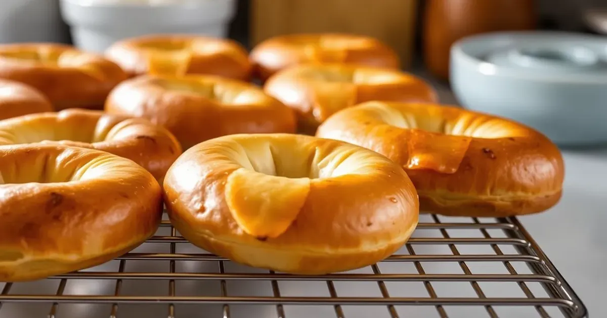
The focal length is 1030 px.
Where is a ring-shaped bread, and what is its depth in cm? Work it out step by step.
Pixel: (291, 203)
Opposite edges: (166, 190), (417, 214)
Apparent size = √((417 − 166)² + (214 − 190)²) = 252 px
Real size ≈ 10.3 cm
Depth = focal length × real size ÷ apparent size = 1030 × 10.3 ÷ 252 = 42.1 cm
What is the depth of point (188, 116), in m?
0.547
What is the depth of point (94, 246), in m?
0.411
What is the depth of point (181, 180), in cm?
43.8
